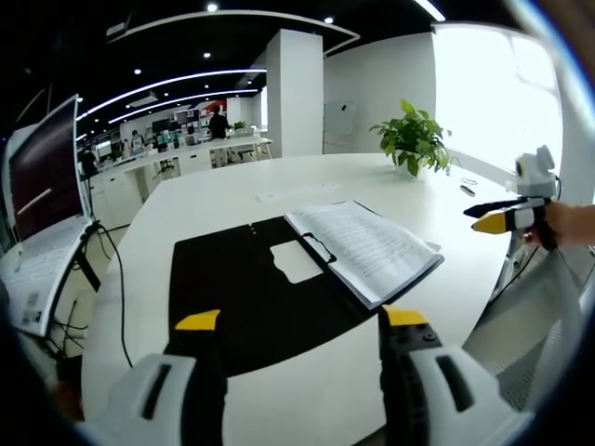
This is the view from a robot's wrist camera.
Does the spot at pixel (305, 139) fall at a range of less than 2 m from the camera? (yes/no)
no
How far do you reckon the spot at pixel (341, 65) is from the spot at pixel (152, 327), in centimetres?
approx 419.5 cm
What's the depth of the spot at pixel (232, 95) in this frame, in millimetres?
The camera is 5599 mm from the spot at pixel (232, 95).
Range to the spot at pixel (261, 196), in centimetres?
Roughly 60.4 cm from the viewpoint.
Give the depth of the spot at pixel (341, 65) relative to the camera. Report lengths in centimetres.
About 276.5 cm.
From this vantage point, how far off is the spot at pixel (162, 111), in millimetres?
I'd estimate 4657 mm.
